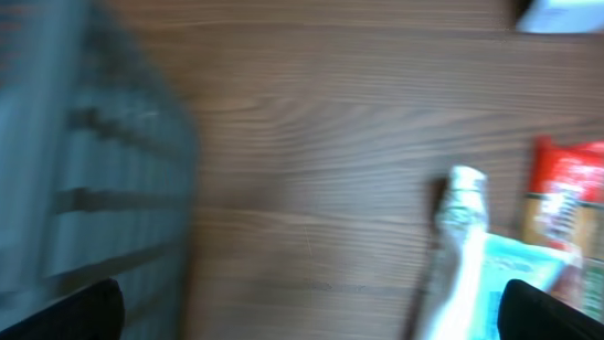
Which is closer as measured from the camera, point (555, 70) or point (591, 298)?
point (591, 298)

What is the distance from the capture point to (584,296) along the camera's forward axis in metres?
0.32

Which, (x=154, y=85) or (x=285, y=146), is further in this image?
(x=285, y=146)

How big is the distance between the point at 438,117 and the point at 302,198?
0.562ft

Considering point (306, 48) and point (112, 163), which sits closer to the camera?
point (112, 163)

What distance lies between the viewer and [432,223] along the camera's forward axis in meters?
0.38

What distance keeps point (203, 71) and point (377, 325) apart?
0.33m

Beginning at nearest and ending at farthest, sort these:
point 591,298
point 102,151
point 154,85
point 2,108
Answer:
1. point 102,151
2. point 154,85
3. point 591,298
4. point 2,108

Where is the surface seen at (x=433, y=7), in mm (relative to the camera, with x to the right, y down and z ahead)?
(147, -182, 400)

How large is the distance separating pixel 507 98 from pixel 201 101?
33.4 centimetres

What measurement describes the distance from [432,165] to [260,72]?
213mm

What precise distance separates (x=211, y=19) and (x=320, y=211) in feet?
0.82

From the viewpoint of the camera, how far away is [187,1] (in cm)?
41.3

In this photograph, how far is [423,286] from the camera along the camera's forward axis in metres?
0.37

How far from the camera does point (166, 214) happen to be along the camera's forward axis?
0.950ft

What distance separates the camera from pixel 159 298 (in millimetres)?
288

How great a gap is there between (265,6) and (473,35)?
234 millimetres

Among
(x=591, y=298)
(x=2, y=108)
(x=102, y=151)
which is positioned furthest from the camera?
(x=2, y=108)

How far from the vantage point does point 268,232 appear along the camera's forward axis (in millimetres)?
381

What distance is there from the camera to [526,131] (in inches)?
14.98

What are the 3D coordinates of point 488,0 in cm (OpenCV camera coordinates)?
(20.9, -18.9, 39.7)

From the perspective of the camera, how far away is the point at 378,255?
0.37 m

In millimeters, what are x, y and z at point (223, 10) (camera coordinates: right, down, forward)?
(-89, -182, 410)
